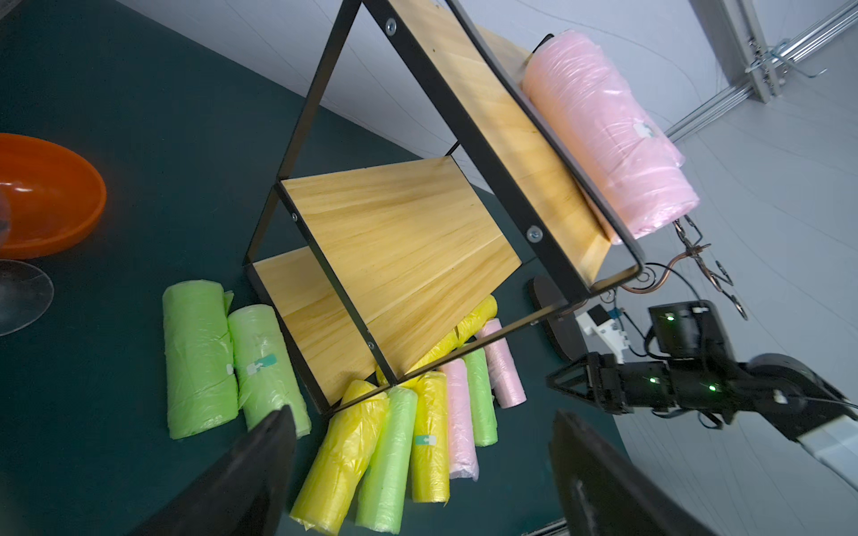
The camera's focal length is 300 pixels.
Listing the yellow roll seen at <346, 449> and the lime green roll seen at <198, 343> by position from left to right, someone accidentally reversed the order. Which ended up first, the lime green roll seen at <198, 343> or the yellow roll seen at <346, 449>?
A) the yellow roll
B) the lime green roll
A
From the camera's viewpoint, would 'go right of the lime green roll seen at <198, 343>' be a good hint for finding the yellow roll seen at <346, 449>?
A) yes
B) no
A
